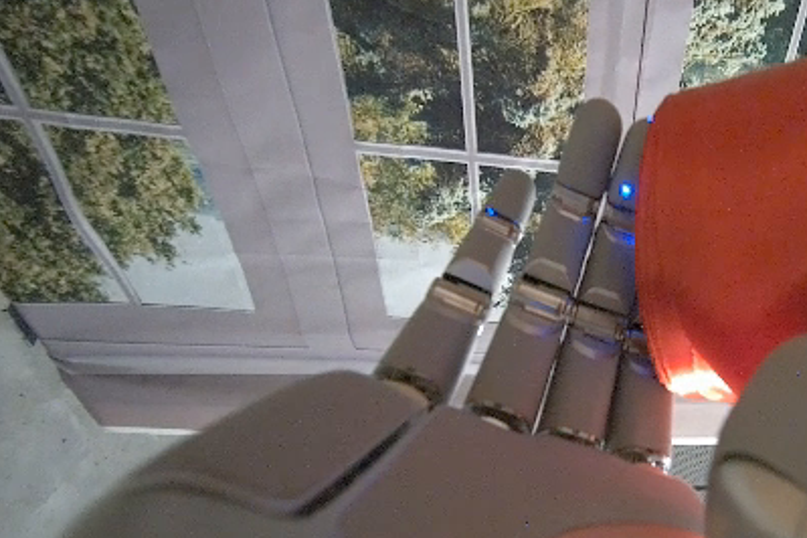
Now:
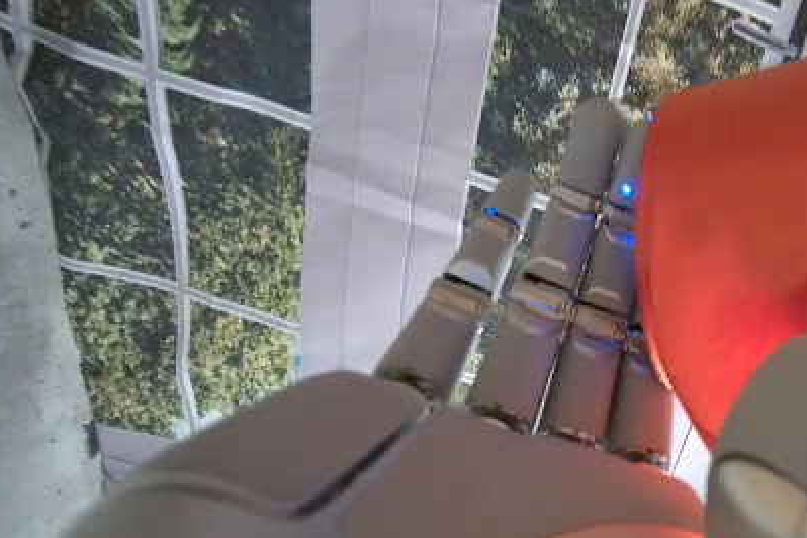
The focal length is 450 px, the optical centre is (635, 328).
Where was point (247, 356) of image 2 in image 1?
[141, 181]
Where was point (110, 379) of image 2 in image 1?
[1, 246]
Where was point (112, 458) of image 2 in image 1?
[54, 339]
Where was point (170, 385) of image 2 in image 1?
[72, 236]
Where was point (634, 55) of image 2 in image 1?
out of view
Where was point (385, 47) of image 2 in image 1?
out of view
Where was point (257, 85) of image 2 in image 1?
out of view
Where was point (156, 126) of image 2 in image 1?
out of view
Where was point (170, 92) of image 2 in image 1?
out of view
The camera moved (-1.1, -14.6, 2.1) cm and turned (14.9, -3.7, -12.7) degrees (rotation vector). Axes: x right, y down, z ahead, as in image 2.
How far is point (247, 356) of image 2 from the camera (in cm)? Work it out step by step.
In image 1: (141, 181)
Lens distortion: small, but non-square pixels can throw off triangulation
Depth ≈ 50.6 cm
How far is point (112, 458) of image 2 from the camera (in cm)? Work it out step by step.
In image 1: (54, 339)
Lens distortion: small, but non-square pixels can throw off triangulation
Depth ≈ 57.0 cm
